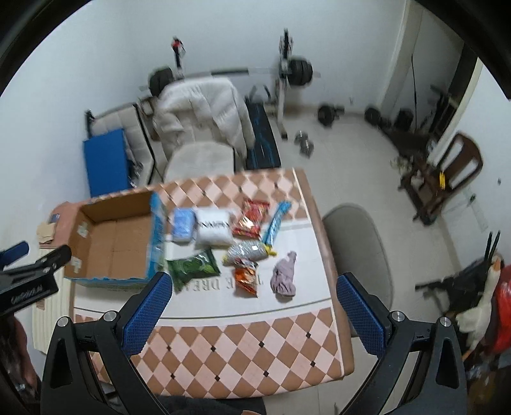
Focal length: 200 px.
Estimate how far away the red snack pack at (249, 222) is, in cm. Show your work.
True span ~ 11.5 cm
Endpoints: (245, 236), (257, 200)
Span in the image = sqrt((257 - 245)**2 + (236 - 200)**2) = 38 px
Distance = focal length * true span / span in the image = 200 * 11.5 / 38 = 60.5 cm
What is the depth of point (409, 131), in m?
2.174
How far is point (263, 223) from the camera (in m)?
0.575
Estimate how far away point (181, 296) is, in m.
0.461
